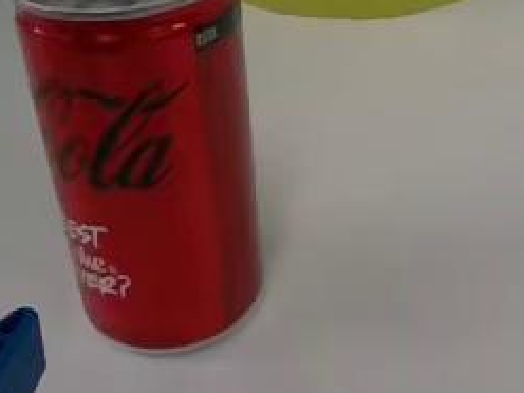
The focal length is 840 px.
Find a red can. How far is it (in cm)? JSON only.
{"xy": [138, 70], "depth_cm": 17.8}
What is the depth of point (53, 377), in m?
0.219
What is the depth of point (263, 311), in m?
0.239
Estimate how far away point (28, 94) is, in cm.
35.1
